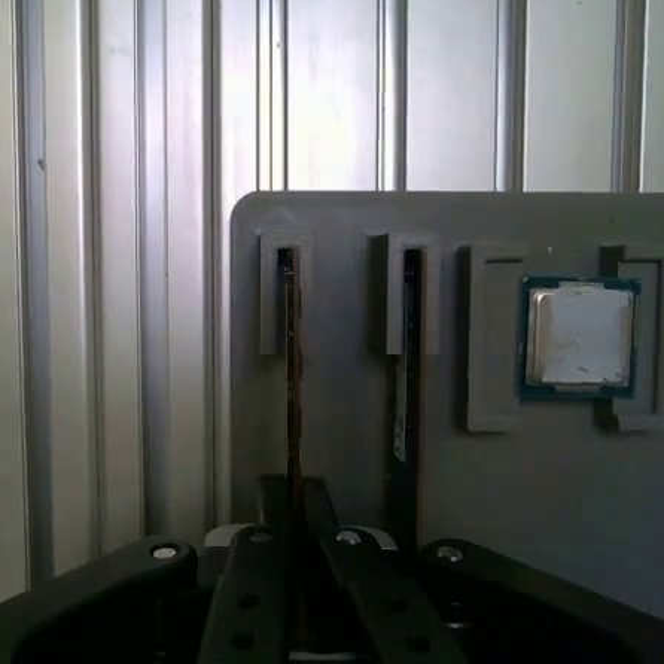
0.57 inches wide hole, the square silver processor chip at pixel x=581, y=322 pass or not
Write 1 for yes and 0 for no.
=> 0
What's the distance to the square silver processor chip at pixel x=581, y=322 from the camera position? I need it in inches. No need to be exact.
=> It's 7 inches away.
